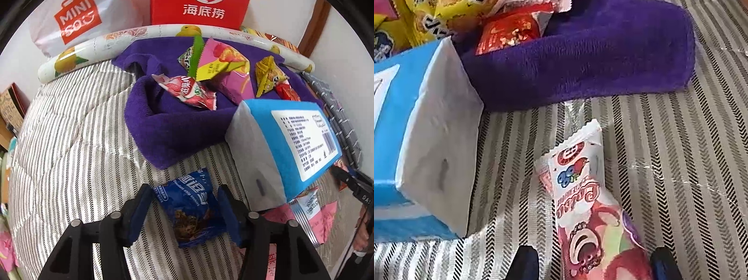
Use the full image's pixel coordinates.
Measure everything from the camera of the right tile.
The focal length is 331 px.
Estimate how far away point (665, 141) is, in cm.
16.1
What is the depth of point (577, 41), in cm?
16.1
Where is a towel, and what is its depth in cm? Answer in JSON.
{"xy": [599, 41], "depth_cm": 16.1}
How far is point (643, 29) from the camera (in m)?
0.160
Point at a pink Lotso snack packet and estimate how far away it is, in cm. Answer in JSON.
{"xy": [603, 261], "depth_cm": 10.4}
